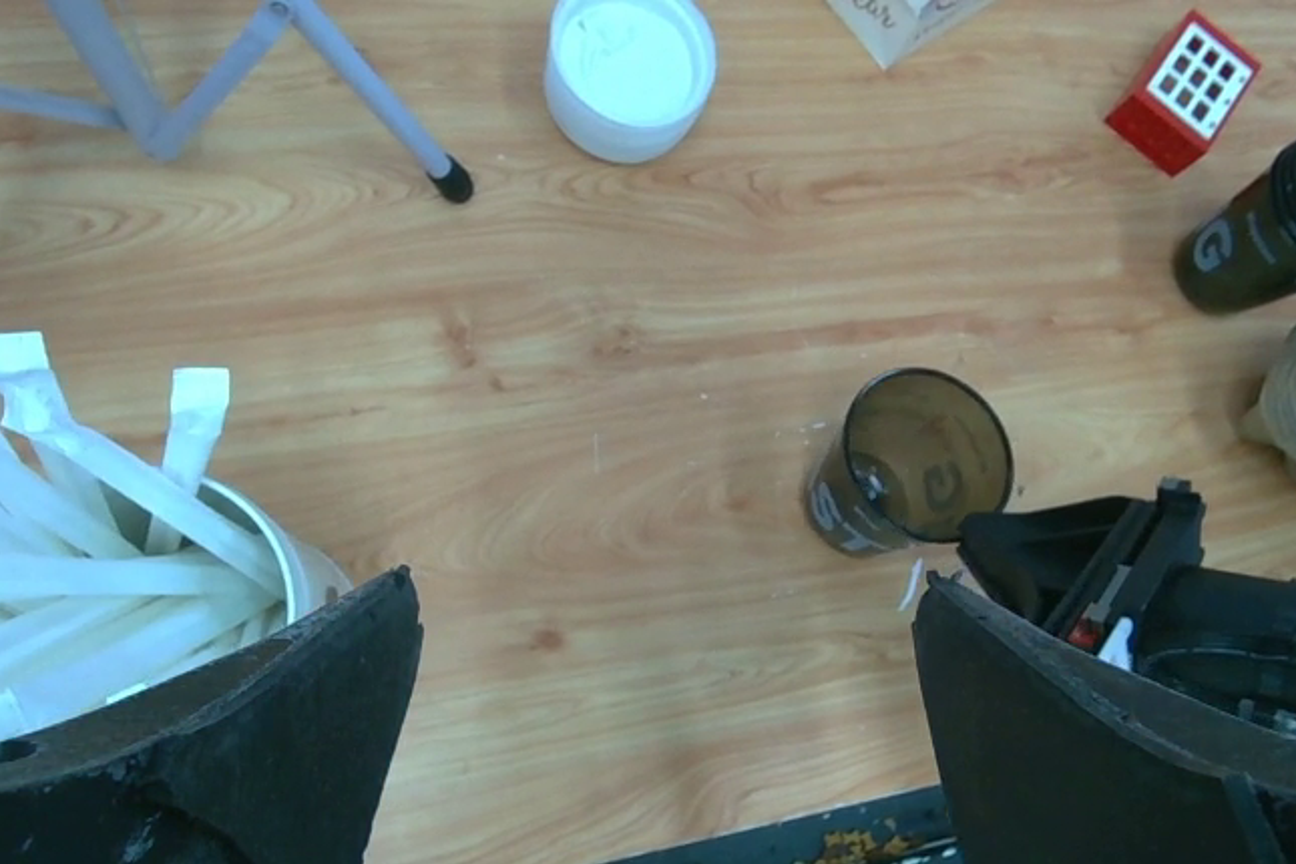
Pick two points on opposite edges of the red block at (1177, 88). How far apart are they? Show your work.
Actual size ≈ 6.7 cm
Endpoints: (1145, 66), (1225, 123)
Apparent size = √((1225 - 1145)² + (123 - 66)²) = 98 px
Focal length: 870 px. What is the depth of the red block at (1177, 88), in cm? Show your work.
Distance = focal length · actual size / apparent size = 870 · 6.7 / 98 = 59.5 cm
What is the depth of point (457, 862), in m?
0.43
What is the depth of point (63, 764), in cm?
7.0
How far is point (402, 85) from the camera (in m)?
0.50
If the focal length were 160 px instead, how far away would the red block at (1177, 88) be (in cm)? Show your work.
Distance = focal length · actual size / apparent size = 160 · 6.7 / 98 = 10.9 cm
